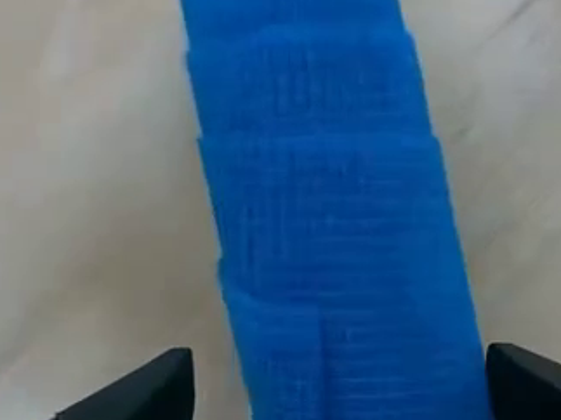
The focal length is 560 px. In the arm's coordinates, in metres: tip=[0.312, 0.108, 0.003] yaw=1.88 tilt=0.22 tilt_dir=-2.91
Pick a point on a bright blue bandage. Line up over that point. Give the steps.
Bright blue bandage: pixel (332, 254)
Spot straight below the gripper: (345, 372)
Error right in the picture ≈ -0.003 m
Error up in the picture ≈ 0.023 m
Picture right, in the arm's axes = (cos(yaw), sin(yaw)) = (cos(1.88), sin(1.88)) = (-0.304, 0.953)
Picture up, in the arm's axes = (-sin(yaw), cos(yaw)) = (-0.953, -0.304)
Move = error right × picture right + error up × picture up = -0.003 × (-0.304, 0.953) + 0.023 × (-0.953, -0.304) = (-0.021, -0.010) m
Target = tip + move = (0.312, 0.108) + (-0.021, -0.010) = (0.291, 0.098) m
Length of the move = √((-0.021)² + (-0.010)²) = 0.023 m
Lined up before moving (within 0.02 m)? 0.023 ≥ 0.02, so no
